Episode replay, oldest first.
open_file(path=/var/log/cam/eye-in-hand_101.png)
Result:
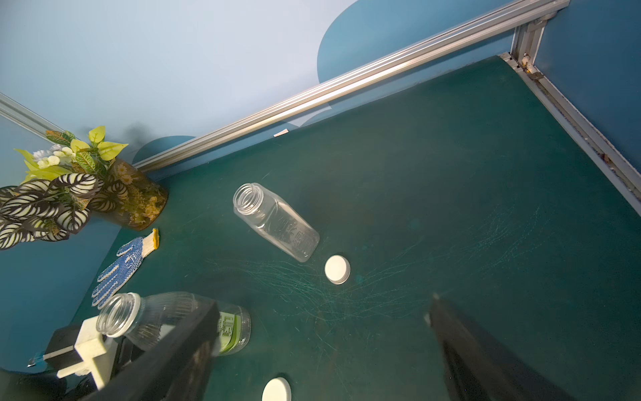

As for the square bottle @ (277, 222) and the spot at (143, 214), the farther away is the spot at (143, 214).
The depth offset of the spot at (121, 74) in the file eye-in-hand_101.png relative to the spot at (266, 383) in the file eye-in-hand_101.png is 20.7 centimetres.
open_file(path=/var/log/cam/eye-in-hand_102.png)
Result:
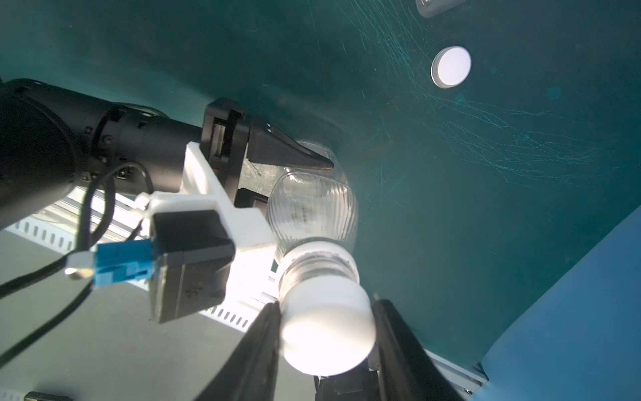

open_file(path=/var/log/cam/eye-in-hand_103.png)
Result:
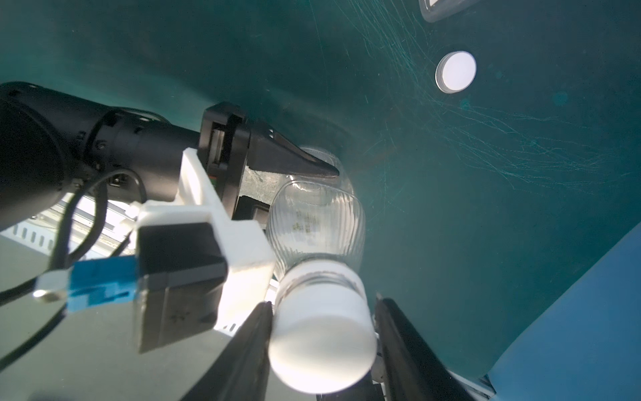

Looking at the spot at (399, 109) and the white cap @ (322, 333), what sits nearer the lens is the white cap @ (322, 333).
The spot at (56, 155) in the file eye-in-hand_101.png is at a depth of 56.0 centimetres.
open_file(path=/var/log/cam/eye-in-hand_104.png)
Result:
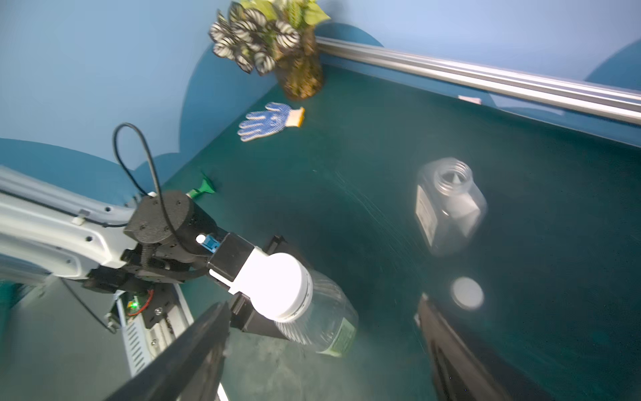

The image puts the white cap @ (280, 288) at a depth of 14.7 centimetres.
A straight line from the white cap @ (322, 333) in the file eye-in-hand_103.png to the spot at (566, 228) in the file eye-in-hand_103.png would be 44.3 centimetres long.
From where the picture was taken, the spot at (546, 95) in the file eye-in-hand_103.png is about 27.4 centimetres away.
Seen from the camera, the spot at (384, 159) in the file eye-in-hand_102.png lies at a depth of 29.8 centimetres.
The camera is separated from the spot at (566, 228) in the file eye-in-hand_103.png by 33.2 centimetres.
